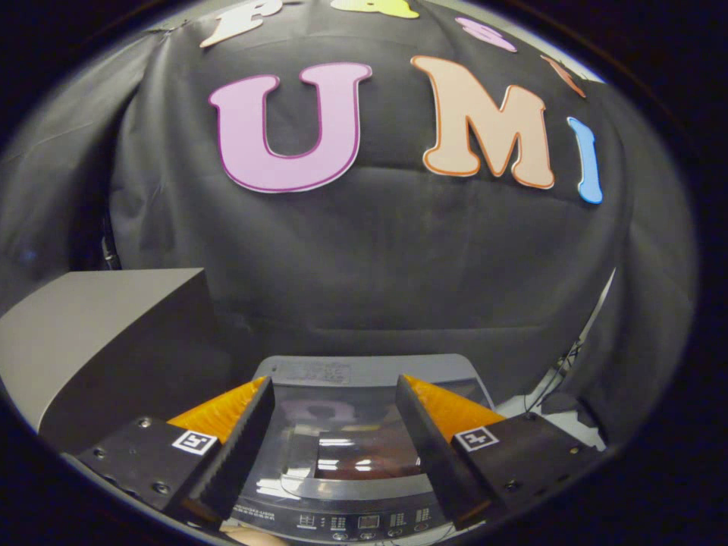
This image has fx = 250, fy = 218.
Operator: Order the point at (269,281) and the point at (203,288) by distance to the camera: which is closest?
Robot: point at (203,288)
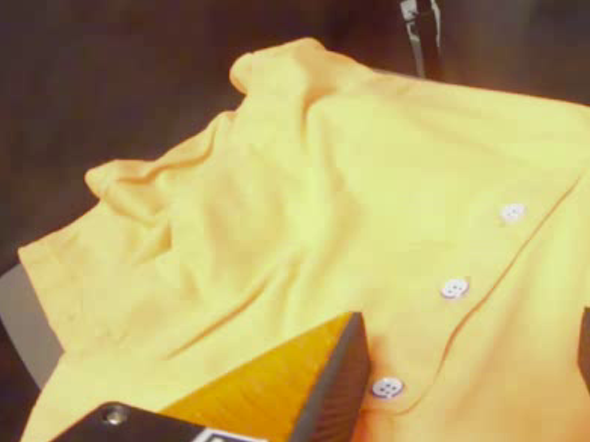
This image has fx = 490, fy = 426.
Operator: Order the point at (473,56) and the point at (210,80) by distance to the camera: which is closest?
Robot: point at (210,80)
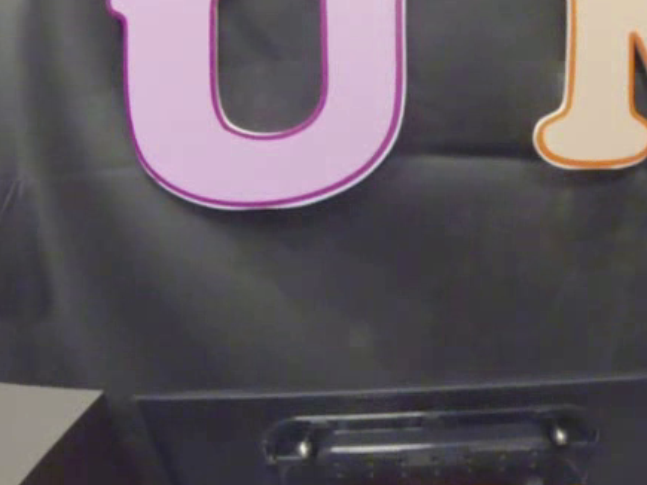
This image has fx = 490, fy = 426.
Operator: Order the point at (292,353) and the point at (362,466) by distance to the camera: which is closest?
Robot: point at (362,466)
